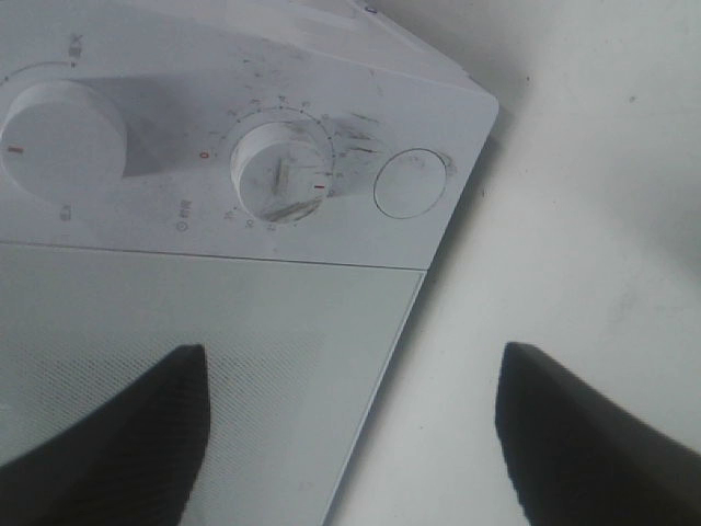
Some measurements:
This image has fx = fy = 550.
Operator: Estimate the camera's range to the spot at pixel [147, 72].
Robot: I'd say 18.9cm.
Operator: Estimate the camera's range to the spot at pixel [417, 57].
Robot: I'd say 26.6cm.
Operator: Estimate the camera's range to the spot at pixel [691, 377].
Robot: I'd say 17.2cm.
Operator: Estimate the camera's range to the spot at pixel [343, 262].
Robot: I'd say 26.3cm.
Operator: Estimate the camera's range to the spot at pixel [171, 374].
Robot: I'd say 10.0cm.
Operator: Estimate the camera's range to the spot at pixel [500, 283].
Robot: I'd say 25.7cm.
